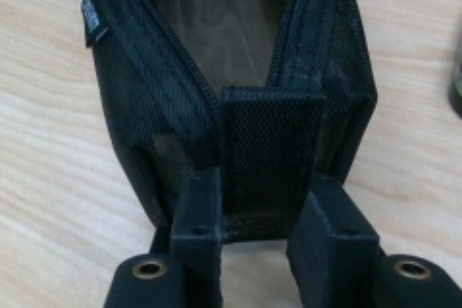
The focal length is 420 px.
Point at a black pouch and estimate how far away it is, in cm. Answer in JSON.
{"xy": [205, 101], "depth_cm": 9.5}
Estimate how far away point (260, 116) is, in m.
0.077
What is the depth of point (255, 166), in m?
0.084
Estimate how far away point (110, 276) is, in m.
0.144
